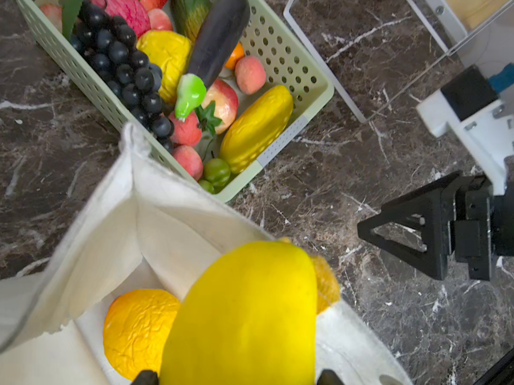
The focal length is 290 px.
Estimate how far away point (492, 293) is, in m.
0.45
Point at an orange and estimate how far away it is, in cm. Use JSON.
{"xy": [139, 330], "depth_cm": 23.2}
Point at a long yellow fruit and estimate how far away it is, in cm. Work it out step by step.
Position in the image: (242, 344)
Edge pixels: (161, 361), (315, 361)
Size in pixels = 315 − 161 = 154 px
Actual size ≈ 4.4 cm
Depth = focal length × actual size / size in pixels = 290 × 4.4 / 154 = 8.3 cm
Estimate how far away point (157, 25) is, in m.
0.34
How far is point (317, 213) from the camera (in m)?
0.39
